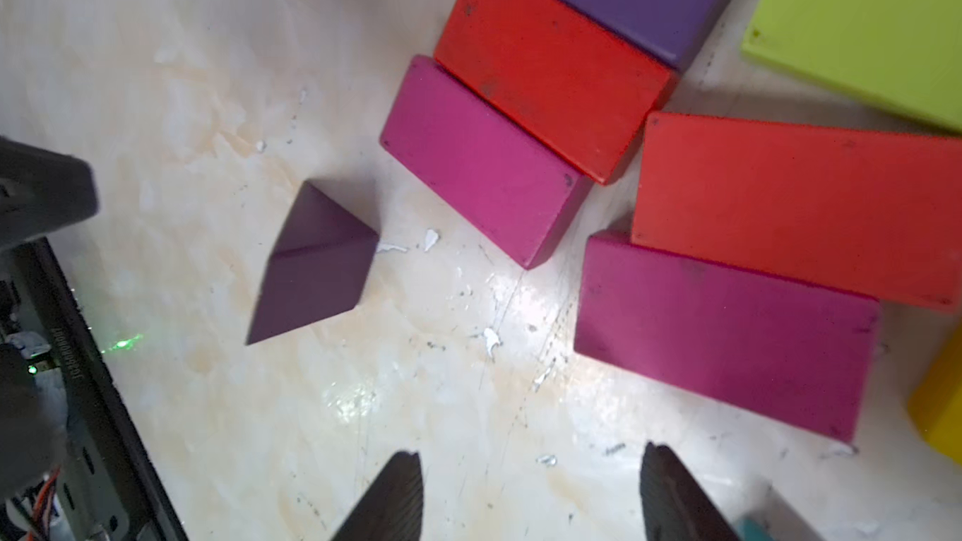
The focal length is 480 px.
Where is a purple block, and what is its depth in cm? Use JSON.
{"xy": [765, 342], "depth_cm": 10.3}
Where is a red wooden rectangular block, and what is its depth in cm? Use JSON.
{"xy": [576, 83], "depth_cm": 11.8}
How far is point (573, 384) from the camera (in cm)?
13.9
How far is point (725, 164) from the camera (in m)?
0.105
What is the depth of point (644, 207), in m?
0.113
